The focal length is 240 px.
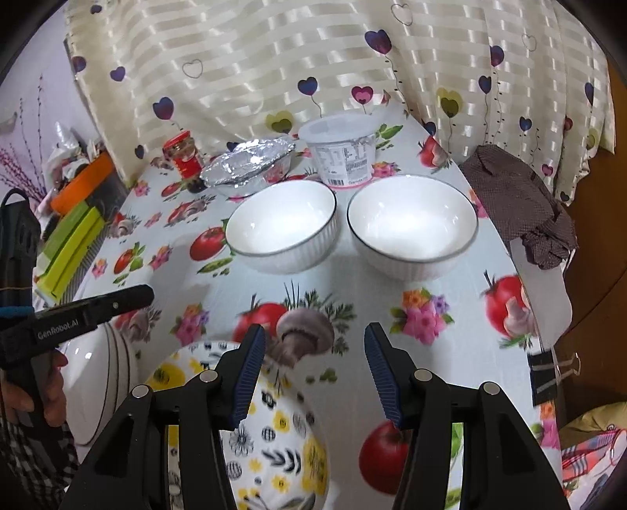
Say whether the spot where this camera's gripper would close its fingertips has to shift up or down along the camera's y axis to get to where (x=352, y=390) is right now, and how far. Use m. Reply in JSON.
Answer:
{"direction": "down", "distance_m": 0.062}

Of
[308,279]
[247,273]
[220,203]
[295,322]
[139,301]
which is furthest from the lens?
[220,203]

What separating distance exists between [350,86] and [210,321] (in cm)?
53.8

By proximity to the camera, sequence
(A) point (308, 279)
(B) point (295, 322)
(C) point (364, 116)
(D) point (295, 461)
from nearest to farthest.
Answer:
(D) point (295, 461), (B) point (295, 322), (A) point (308, 279), (C) point (364, 116)

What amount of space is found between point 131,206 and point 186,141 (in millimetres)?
269

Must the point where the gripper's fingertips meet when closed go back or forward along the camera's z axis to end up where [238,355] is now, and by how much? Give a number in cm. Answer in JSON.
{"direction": "back", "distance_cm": 4.2}

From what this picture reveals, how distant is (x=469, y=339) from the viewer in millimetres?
170

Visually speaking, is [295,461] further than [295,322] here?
No

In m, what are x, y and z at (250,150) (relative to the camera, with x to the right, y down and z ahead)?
(-0.132, -0.246, 0.457)

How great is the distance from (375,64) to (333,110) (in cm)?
15.7

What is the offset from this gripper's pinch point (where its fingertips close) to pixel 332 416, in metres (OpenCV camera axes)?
(0.015, 0.080, 0.033)

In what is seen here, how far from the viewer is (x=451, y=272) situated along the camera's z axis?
0.214 meters

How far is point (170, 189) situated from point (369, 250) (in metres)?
0.603

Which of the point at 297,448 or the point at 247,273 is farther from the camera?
the point at 247,273

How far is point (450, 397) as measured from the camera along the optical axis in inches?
2.47

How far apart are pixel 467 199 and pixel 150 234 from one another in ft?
1.769

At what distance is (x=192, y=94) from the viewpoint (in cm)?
41.0

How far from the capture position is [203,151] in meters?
0.571

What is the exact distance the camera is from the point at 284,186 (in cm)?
27.2

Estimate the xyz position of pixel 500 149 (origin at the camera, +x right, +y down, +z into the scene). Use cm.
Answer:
(47.6, -29.6, 41.7)

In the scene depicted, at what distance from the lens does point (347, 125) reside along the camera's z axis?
29.4 centimetres

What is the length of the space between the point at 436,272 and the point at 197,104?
603mm

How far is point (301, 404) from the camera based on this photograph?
0.434 ft

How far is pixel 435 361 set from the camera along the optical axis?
16.8cm

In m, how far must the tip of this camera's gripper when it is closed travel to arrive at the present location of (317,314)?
0.096

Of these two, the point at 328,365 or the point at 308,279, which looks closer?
the point at 328,365

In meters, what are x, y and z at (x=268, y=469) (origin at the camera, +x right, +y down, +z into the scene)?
(-0.034, 0.156, 0.135)
